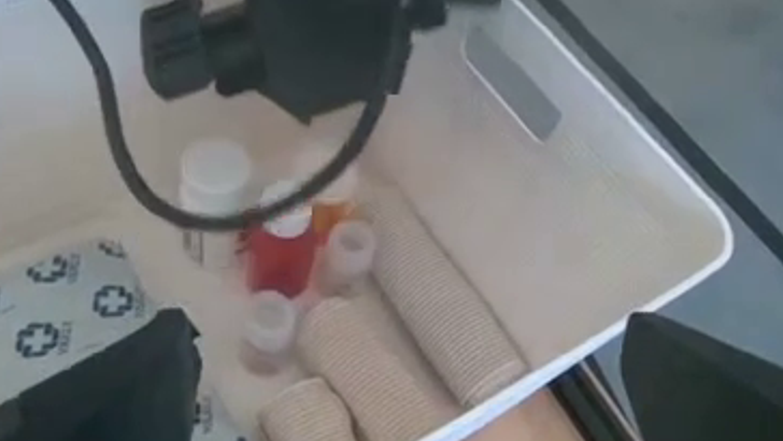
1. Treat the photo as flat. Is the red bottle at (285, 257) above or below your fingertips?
Above
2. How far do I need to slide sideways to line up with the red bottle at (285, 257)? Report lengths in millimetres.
Left 48mm
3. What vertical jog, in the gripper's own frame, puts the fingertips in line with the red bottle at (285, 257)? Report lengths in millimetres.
Down 108mm
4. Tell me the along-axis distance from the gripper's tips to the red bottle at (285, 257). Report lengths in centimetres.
30.9cm
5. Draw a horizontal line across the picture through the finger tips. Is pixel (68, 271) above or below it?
Above
